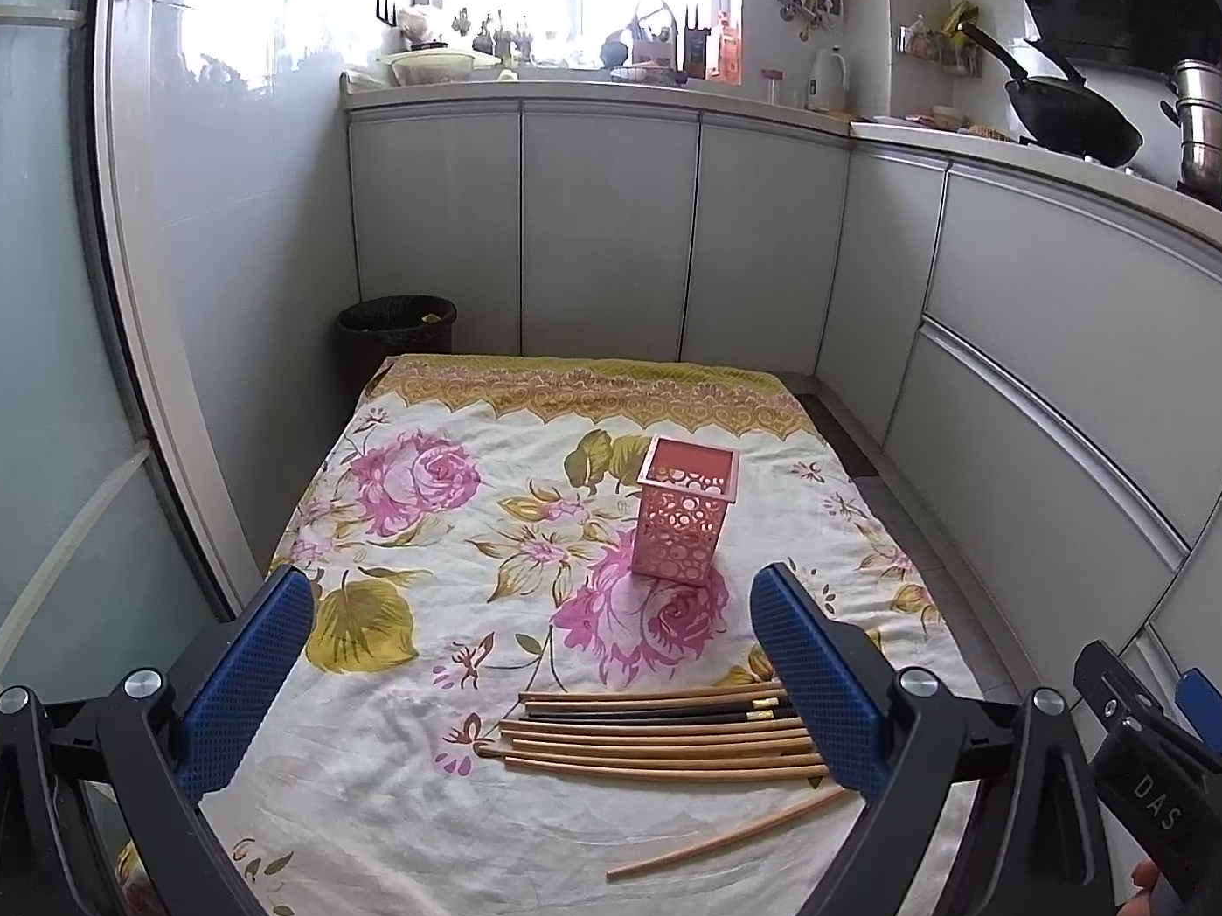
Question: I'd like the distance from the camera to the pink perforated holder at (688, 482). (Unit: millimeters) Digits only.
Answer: 430

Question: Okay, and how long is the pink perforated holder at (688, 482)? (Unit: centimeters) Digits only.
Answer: 11.9

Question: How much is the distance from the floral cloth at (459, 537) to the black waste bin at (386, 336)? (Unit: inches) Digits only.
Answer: 23.6

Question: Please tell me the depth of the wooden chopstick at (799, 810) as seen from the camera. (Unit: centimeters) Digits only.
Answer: 24.5

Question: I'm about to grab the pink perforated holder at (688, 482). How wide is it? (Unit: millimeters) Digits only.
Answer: 69

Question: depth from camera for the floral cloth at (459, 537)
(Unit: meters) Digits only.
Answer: 0.492

